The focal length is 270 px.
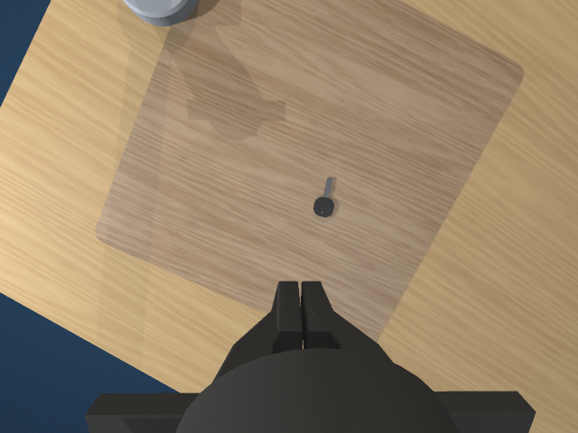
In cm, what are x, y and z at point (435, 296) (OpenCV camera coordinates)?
(19.6, 10.7, 35.9)

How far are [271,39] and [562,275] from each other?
1.566 feet

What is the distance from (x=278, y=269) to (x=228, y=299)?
7.8cm

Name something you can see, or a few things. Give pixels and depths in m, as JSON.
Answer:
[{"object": "key", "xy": [324, 202], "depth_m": 0.337}]

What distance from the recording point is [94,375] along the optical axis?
1415 mm

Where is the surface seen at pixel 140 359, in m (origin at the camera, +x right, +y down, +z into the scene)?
(-0.205, 0.198, 0.372)

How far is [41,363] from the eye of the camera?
1.40 m

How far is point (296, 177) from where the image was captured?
1.103 feet

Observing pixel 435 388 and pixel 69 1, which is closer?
pixel 69 1

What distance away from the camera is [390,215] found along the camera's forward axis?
343 millimetres

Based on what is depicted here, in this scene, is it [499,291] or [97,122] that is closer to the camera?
[97,122]

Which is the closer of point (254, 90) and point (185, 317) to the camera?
point (254, 90)

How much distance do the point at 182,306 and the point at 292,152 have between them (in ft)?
0.82

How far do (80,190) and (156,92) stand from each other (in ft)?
0.51

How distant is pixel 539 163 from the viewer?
1.098 ft

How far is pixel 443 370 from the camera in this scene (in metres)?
0.38

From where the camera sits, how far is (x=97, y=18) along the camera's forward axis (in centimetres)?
31.0

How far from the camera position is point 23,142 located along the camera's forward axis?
33.0 centimetres
